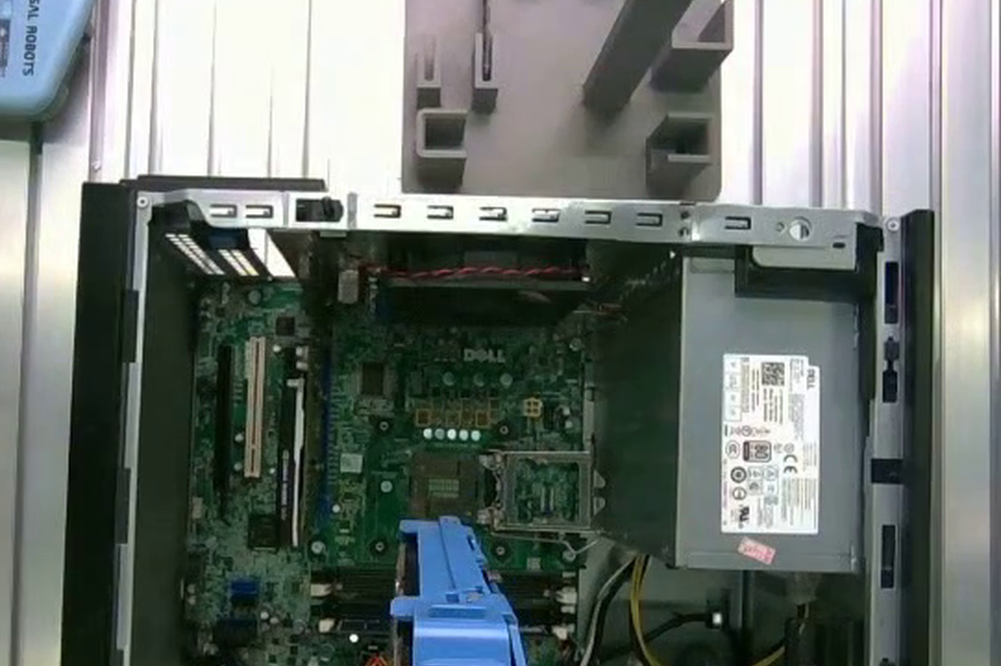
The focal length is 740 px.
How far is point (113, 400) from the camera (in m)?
0.303
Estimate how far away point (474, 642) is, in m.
0.130
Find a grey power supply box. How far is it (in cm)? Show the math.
Pixel: (741, 424)
Endpoints: (727, 569), (736, 264)
Apparent size = √((736 - 727)² + (569 - 264)²) = 305 px
Physical size ≈ 13.2 cm
Depth = focal length × physical size / apparent size = 740 × 13.2 / 305 = 32.0 cm
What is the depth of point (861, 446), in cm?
31.5
